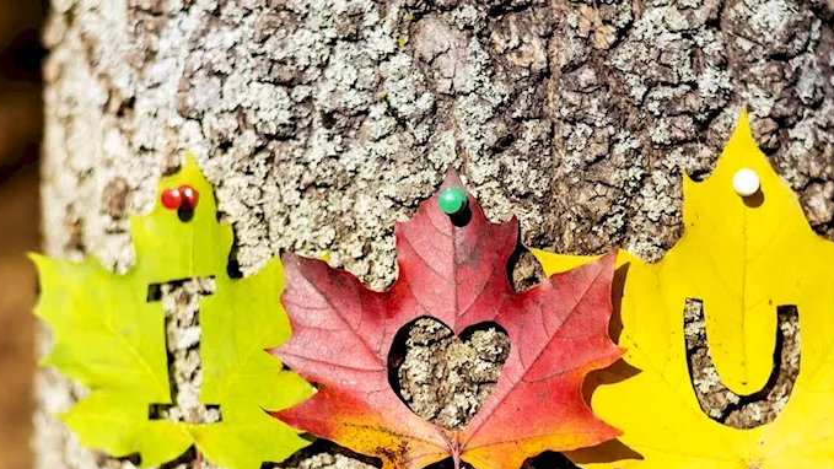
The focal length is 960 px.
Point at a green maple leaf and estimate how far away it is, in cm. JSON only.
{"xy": [138, 343], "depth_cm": 33.0}
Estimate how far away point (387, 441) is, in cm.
29.9
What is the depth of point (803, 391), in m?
0.29
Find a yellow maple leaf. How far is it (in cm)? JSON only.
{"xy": [742, 319], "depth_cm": 29.4}
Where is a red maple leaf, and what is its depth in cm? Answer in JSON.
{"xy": [461, 303], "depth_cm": 29.7}
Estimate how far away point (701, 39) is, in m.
0.30
